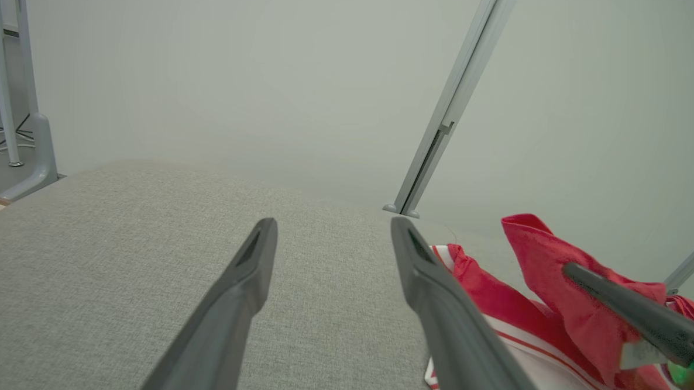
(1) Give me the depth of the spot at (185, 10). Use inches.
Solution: Depth: 24.1 inches.
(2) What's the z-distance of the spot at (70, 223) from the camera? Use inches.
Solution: Somewhere near 10.0 inches.
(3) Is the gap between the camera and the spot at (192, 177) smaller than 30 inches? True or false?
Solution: True.
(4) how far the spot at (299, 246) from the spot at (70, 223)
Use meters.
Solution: Roughly 0.220 meters in a straight line.
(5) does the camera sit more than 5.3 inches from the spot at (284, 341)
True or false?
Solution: True.
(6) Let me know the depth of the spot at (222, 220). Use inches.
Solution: Roughly 12.4 inches from the viewpoint.
